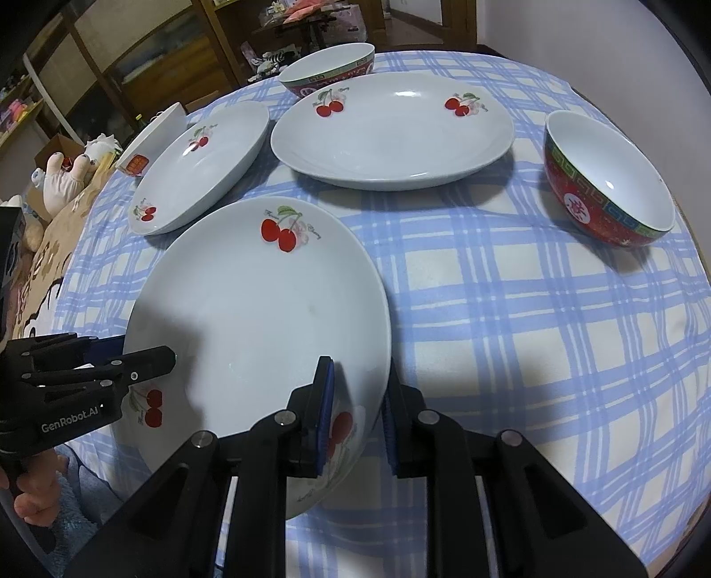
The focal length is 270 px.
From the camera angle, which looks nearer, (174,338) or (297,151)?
(174,338)

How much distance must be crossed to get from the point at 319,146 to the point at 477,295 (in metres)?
0.169

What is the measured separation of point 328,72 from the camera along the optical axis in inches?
7.86

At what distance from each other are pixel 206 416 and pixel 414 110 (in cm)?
29.7

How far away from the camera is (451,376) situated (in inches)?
4.65

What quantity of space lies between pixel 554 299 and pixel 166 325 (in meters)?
0.245

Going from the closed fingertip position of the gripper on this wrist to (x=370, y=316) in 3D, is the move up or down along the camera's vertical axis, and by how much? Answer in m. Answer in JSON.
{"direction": "up", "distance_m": 0.027}

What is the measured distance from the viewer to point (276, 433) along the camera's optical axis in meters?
0.070

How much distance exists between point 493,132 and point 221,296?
0.750 feet

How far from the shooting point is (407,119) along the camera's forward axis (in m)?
0.206

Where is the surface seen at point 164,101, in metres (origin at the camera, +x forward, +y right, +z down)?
(0.944, -1.049, -1.066)

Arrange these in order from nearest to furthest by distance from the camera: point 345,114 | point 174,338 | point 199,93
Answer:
point 174,338 < point 345,114 < point 199,93

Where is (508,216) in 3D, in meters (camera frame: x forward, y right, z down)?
(0.147, 0.095, -0.049)

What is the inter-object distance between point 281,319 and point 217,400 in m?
0.065

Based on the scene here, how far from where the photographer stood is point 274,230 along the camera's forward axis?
6.28 inches

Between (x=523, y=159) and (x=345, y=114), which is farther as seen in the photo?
(x=345, y=114)

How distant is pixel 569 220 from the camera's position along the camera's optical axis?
0.450 ft

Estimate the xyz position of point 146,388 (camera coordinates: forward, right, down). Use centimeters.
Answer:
(14.1, -14.4, 6.4)

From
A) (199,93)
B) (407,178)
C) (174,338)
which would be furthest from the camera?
(199,93)

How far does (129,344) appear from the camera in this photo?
0.471 feet

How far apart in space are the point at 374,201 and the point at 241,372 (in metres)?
0.130

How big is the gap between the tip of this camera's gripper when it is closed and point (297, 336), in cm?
3.9

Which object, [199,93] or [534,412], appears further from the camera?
[199,93]

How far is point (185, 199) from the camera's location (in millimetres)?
229

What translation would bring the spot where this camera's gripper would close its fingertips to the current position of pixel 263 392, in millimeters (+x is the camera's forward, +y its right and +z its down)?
(8, -51, 17)

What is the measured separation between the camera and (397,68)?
0.872 feet

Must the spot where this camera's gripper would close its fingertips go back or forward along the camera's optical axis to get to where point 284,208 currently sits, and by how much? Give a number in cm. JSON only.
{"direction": "forward", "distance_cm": 2.2}
